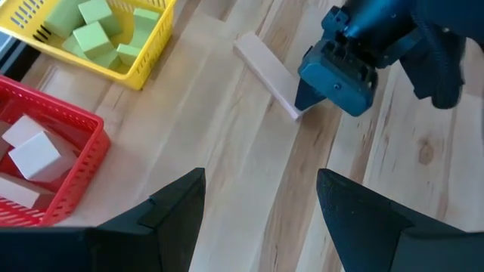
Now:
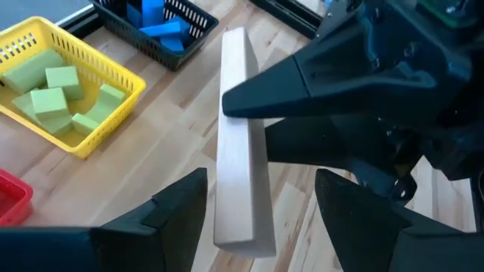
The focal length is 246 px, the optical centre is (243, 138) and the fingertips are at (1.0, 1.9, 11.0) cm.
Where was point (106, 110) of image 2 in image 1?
[145, 35]
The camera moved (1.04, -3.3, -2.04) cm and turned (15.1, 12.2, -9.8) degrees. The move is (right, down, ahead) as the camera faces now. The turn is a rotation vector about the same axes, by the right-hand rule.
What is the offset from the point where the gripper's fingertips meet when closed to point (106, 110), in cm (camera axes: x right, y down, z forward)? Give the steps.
In image 1: (145, 35)
Lens distortion: small
With the camera's turn undone = (145, 35) rotated by (-15.1, -12.2, 9.8) degrees = (104, 79)
Shift in y = 79 - 110 = -31 px
Pixels from centre = 79 - 138 = -59 px
Depth = (focal length * move down - pixels from centre * move ahead) / shift = (246 * (-3.3) - (-59) * (-2.04)) / (-31) = (-811.8 - 120.36) / (-31) = -932.16 / (-31) = 30.1 cm
Right of the camera ≈ -17.0 cm
Down from the camera ≈ -3.4 cm
From the fingertips = (right, down, depth) - fingertips = (-17.0, -3.4, 30.1) - (1.0, 1.9, 11.0) = (-18.0, -5.3, 19.1) cm
Between the fingers? no
